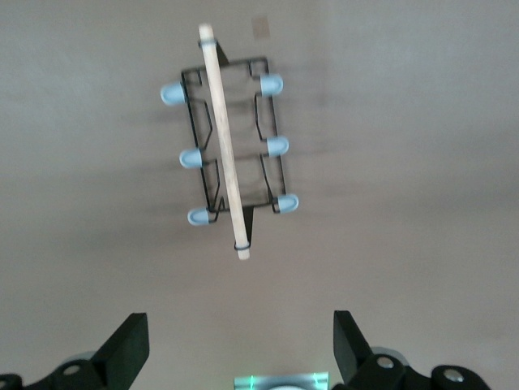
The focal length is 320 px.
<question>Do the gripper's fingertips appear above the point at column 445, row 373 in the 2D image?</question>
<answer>Yes.</answer>
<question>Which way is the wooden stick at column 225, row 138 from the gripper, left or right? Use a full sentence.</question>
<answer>In the photo, the wooden stick at column 225, row 138 is found to the left of the gripper.</answer>
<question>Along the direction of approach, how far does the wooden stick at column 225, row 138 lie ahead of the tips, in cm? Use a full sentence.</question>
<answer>The along-axis distance from the fingertips to the wooden stick at column 225, row 138 works out to 17.7 centimeters.</answer>
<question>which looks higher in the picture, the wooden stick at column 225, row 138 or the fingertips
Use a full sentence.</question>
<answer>In the picture, the wooden stick at column 225, row 138 appears higher than the fingertips.</answer>
